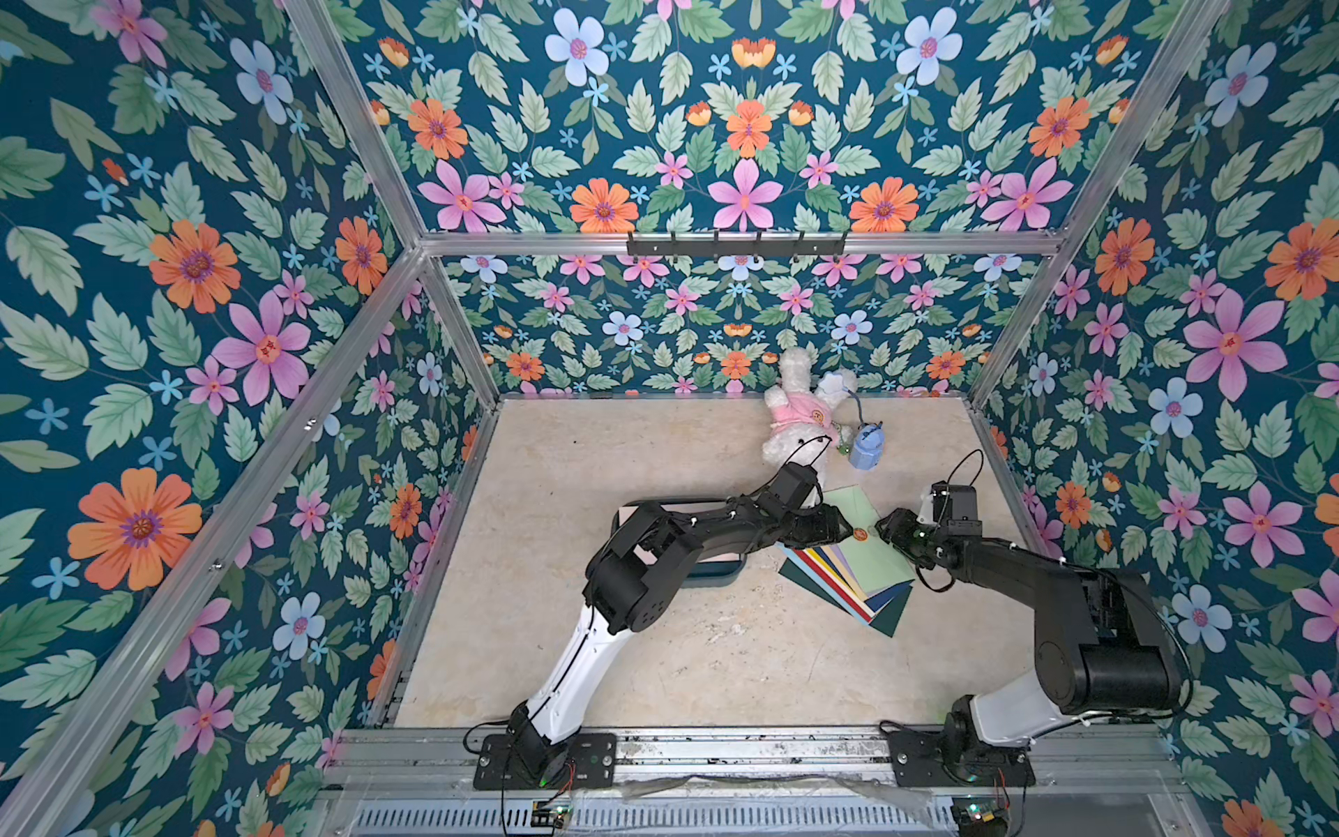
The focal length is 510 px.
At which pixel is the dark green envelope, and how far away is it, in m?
(887, 623), 0.887 m
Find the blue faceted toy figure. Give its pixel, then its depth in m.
(870, 439), 1.034 m
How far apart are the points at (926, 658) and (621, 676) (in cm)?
50.7
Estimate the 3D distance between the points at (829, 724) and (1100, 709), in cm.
41.3
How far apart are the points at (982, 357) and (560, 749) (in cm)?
114.1
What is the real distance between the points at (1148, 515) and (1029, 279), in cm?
49.7
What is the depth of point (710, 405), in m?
1.208
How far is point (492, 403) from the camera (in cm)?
124.5
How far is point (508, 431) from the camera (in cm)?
116.7
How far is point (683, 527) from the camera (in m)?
0.613
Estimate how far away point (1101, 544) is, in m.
0.897
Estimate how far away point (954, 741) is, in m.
0.674
